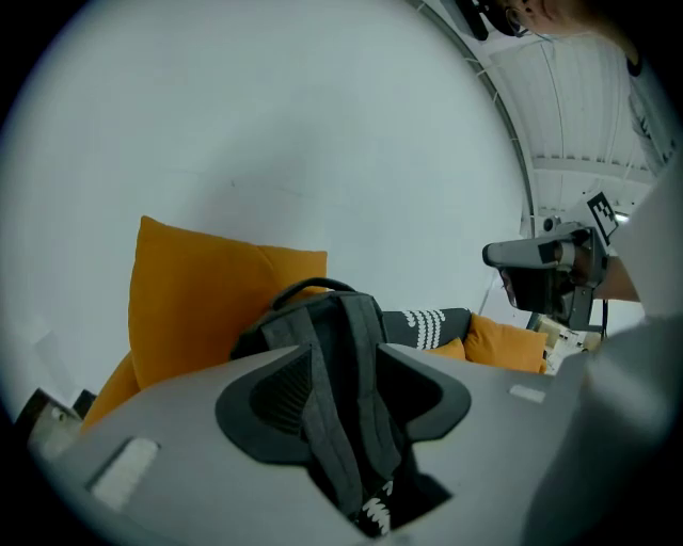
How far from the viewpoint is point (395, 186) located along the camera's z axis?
0.463m

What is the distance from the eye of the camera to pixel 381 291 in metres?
0.529

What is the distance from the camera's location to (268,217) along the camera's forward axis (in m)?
0.325

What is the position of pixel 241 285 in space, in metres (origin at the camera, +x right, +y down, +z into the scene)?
(-0.167, 0.023, 0.241)

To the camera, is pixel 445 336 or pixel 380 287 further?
pixel 445 336

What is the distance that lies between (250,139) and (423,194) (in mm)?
561

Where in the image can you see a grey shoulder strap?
(335, 426)

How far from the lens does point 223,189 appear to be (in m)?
0.266

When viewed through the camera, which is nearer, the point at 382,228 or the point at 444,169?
the point at 382,228

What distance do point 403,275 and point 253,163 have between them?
558mm

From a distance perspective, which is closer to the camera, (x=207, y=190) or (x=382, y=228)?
(x=207, y=190)

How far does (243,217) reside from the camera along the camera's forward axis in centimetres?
30.0

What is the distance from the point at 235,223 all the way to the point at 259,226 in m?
0.053

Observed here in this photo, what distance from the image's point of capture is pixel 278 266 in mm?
294

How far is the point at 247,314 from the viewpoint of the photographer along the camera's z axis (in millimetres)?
234

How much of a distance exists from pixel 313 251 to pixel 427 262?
1.573ft

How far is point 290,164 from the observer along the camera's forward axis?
1.045ft

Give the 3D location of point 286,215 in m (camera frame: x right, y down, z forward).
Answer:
(-0.127, -0.126, 0.343)
